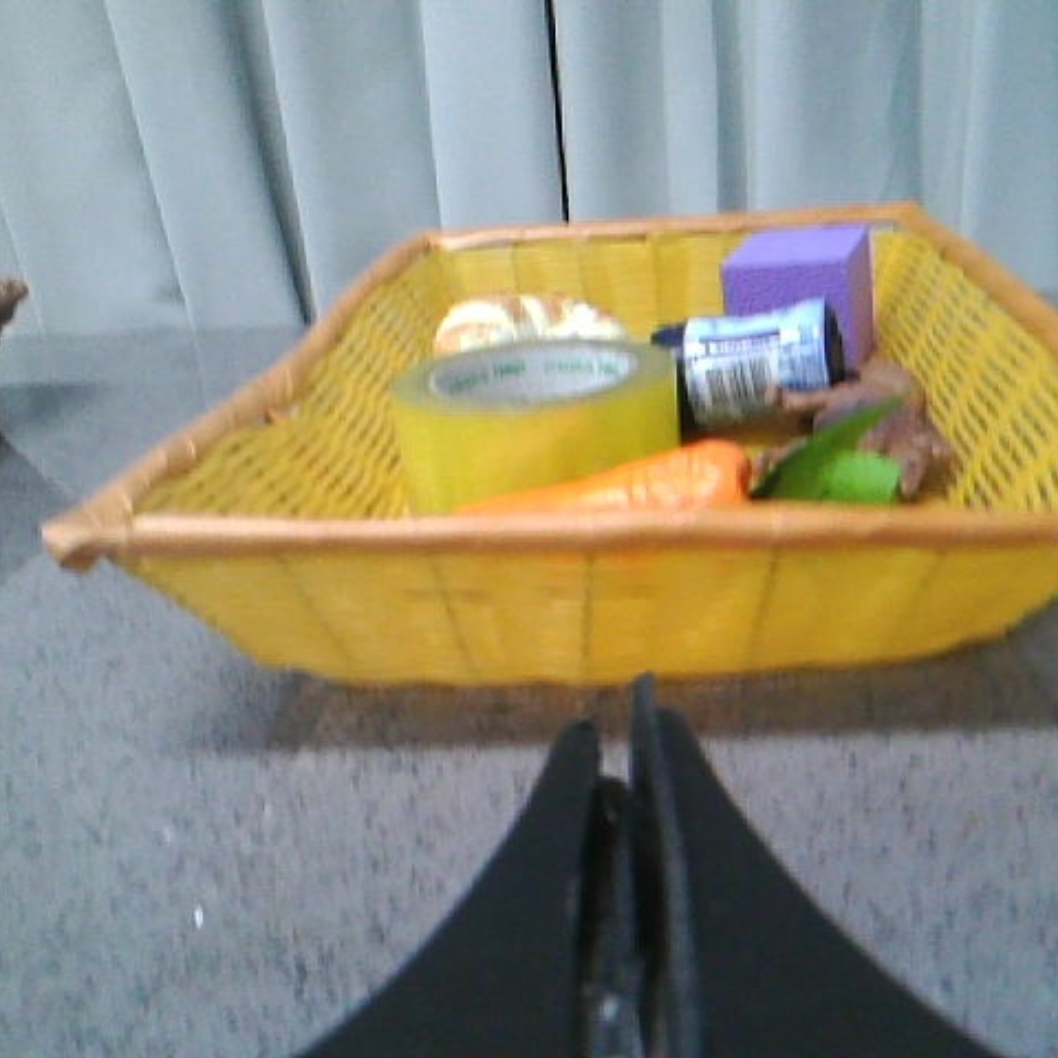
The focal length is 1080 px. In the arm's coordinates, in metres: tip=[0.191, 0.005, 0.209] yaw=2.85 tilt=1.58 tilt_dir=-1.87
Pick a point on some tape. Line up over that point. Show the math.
Tape: at (534, 422)
Going straight down, the gripper lands: below the picture
Gap right in the picture ≈ -0.032 m
Gap up in the picture ≈ 0.260 m
Picture right, in the arm's axes = (cos(yaw), sin(yaw)) = (cos(2.85), sin(2.85)) = (-0.958, 0.287)
Picture up, in the arm's axes = (-sin(yaw), cos(yaw)) = (-0.287, -0.958)
Move = gap right × picture right + gap up × picture up = -0.032 × (-0.958, 0.287) + 0.260 × (-0.287, -0.958) = (-0.044, -0.258) m
New position = tip + move = (0.191, 0.005) + (-0.044, -0.258) = (0.147, -0.253) m
Distance to move = √((-0.044)² + (-0.258)²) = 0.262 m
Already lined up (within 0.02 m)? 0.262 ≥ 0.02, so no
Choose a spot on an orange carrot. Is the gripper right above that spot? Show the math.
Orange carrot: at (611, 477)
Going straight down, the gripper lands: below the picture
Gap right in the picture ≈ -0.006 m
Gap up in the picture ≈ 0.229 m
Picture right, in the arm's axes = (cos(yaw), sin(yaw)) = (cos(2.85), sin(2.85)) = (-0.958, 0.287)
Picture up, in the arm's axes = (-sin(yaw), cos(yaw)) = (-0.287, -0.958)
Move = gap right × picture right + gap up × picture up = -0.006 × (-0.958, 0.287) + 0.229 × (-0.287, -0.958) = (-0.060, -0.221) m
New position = tip + move = (0.191, 0.005) + (-0.060, -0.221) = (0.131, -0.216) m
Distance to move = √((-0.060)² + (-0.221)²) = 0.229 m
Lined up (within 0.02 m)? 0.229 ≥ 0.02, so no
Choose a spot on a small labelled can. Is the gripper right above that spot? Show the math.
Small labelled can: at (754, 364)
Going straight down, the gripper lands: below the picture
Gap right in the picture ≈ 0.054 m
Gap up in the picture ≈ 0.345 m
Picture right, in the arm's axes = (cos(yaw), sin(yaw)) = (cos(2.85), sin(2.85)) = (-0.958, 0.287)
Picture up, in the arm's axes = (-sin(yaw), cos(yaw)) = (-0.287, -0.958)
Move = gap right × picture right + gap up × picture up = 0.054 × (-0.958, 0.287) + 0.345 × (-0.287, -0.958) = (-0.151, -0.315) m
New position = tip + move = (0.191, 0.005) + (-0.151, -0.315) = (0.040, -0.310) m
Distance to move = √((-0.151)² + (-0.315)²) = 0.349 m
Lined up (within 0.02 m)? 0.349 ≥ 0.02, so no
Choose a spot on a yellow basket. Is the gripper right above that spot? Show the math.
Yellow basket: at (633, 607)
Going straight down, the gripper lands: below the picture
Gap right in the picture ≈ -0.002 m
Gap up in the picture ≈ 0.155 m
Picture right, in the arm's axes = (cos(yaw), sin(yaw)) = (cos(2.85), sin(2.85)) = (-0.958, 0.287)
Picture up, in the arm's axes = (-sin(yaw), cos(yaw)) = (-0.287, -0.958)
Move = gap right × picture right + gap up × picture up = -0.002 × (-0.958, 0.287) + 0.155 × (-0.287, -0.958) = (-0.043, -0.149) m
New position = tip + move = (0.191, 0.005) + (-0.043, -0.149) = (0.148, -0.144) m
Distance to move = √((-0.043)² + (-0.149)²) = 0.155 m
Lined up (within 0.02 m)? 0.155 ≥ 0.02, so no
